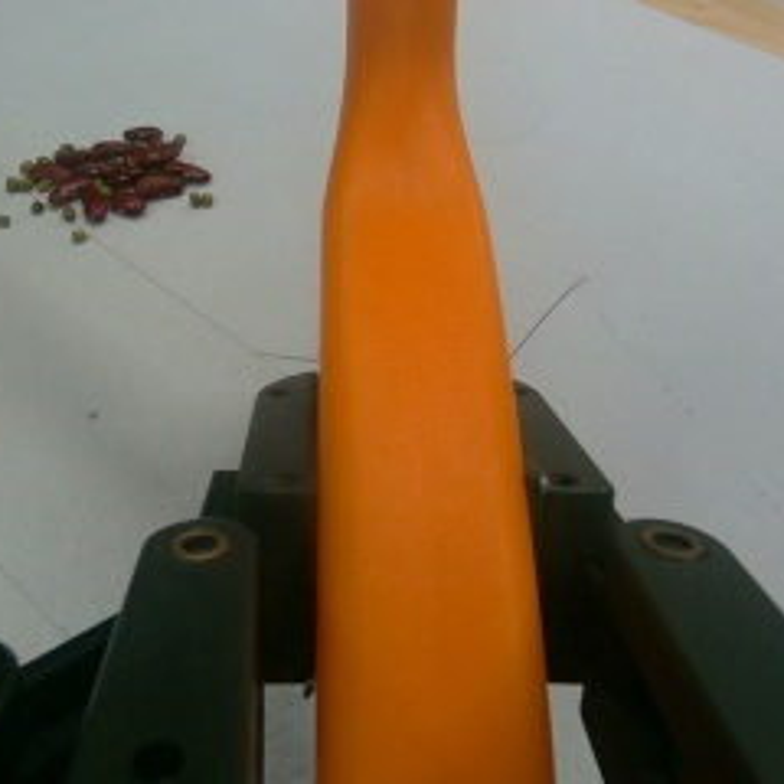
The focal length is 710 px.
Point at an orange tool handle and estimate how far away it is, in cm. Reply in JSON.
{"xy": [429, 619], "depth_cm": 7.1}
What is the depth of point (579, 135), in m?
0.293
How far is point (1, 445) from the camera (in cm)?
19.6
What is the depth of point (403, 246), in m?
0.094
